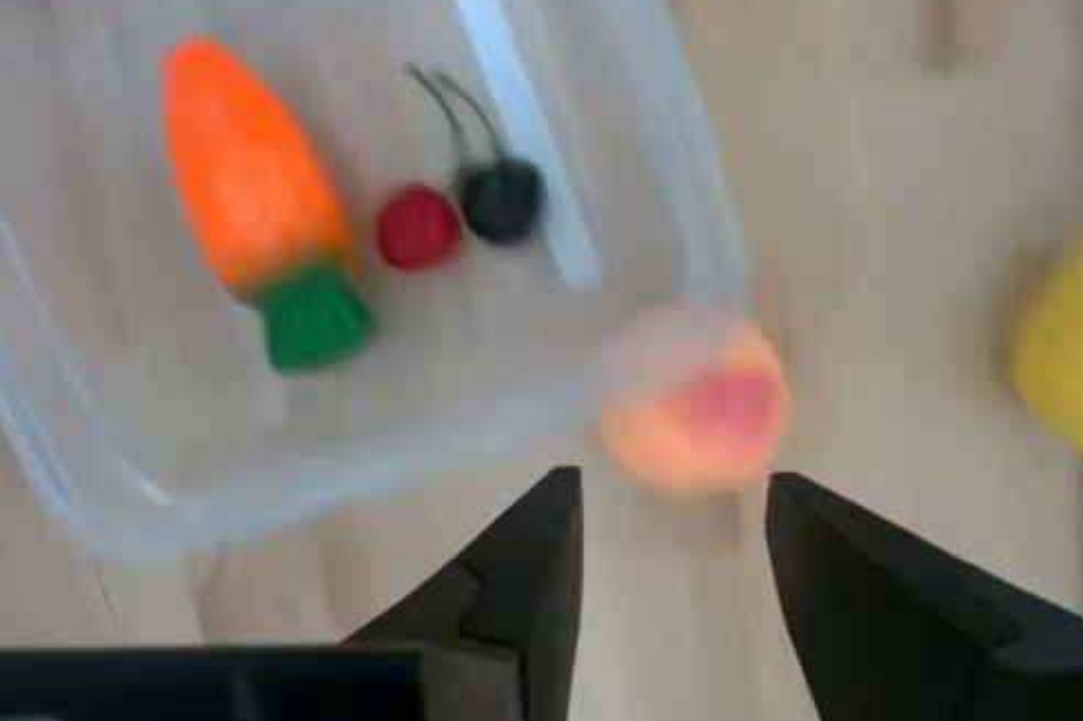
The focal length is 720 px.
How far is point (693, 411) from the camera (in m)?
0.18
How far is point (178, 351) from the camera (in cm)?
22.8
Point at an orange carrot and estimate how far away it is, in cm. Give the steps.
Pixel: (262, 205)
Edge pixels: (181, 45), (338, 358)
Size in the image = √((338 − 181)² + (358 − 45)²) = 350 px
Real size ≈ 9.0 cm
Distance from the camera = focal length × real size ÷ size in the image = 720 × 9.0 ÷ 350 = 18.5 cm
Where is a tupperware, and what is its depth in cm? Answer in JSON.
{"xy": [185, 449], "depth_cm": 23.4}
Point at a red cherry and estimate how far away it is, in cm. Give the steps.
Pixel: (416, 227)
Edge pixels: (419, 185), (419, 269)
Size in the image = 269 − 185 = 84 px
Real size ≈ 2.3 cm
Distance from the camera = focal length × real size ÷ size in the image = 720 × 2.3 ÷ 84 = 19.7 cm
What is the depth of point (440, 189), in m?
0.22
